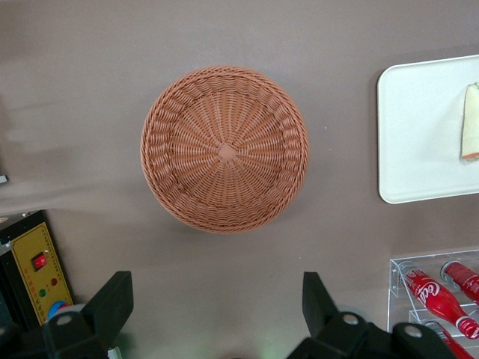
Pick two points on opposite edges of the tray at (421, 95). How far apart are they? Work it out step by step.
Actual span ≈ 26.5 cm
Opposite edges: (428, 61), (428, 198)
Span in the image = 198 - 61 = 137 px
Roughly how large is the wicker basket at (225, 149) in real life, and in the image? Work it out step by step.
Actual span ≈ 29.1 cm
Opposite edges: (141, 149), (308, 149)
Span in the image = 308 - 141 = 167 px
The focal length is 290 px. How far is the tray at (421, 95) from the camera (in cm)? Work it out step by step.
Distance from the camera = focal length × actual span / span in the image = 290 × 26.5 / 137 = 56.1 cm
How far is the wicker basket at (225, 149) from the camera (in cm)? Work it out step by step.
Distance from the camera = focal length × actual span / span in the image = 290 × 29.1 / 167 = 50.5 cm
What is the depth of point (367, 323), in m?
0.10
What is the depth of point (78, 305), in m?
0.62
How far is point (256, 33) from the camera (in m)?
0.52
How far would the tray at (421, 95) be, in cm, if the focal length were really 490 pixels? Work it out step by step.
Distance from the camera = focal length × actual span / span in the image = 490 × 26.5 / 137 = 94.8 cm
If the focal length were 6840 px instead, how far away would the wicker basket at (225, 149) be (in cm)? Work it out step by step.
Distance from the camera = focal length × actual span / span in the image = 6840 × 29.1 / 167 = 1191.9 cm
